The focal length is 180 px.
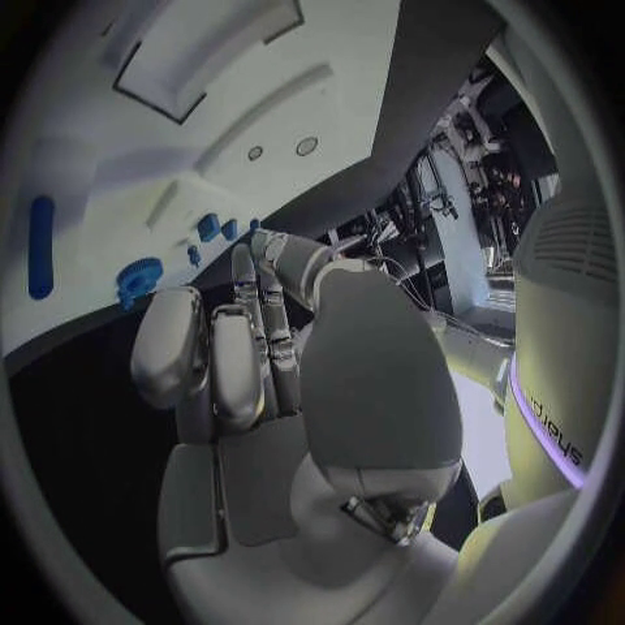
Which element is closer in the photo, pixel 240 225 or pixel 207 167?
pixel 207 167

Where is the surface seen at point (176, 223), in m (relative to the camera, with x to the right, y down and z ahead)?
(-0.132, -0.069, 0.137)

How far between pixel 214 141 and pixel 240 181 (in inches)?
2.11

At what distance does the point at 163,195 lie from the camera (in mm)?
99

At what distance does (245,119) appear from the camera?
0.085 meters

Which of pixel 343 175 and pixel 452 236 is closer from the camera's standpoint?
pixel 343 175

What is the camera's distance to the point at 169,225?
0.134 meters

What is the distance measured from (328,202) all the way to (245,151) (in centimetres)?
25.8

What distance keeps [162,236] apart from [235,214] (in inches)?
3.50

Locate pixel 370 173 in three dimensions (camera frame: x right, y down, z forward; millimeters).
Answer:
(114, -203, 279)

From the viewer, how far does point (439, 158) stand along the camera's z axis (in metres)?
1.795

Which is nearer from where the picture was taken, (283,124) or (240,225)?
(283,124)

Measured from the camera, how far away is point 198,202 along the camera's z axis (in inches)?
5.22

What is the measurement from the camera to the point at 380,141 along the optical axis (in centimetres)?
18.3

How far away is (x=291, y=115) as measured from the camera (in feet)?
0.318

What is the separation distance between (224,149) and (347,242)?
1536mm

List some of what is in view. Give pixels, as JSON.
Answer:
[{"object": "long blue bar", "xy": [41, 249]}, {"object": "gear", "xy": [138, 276]}]

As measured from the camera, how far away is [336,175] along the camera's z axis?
0.235 m
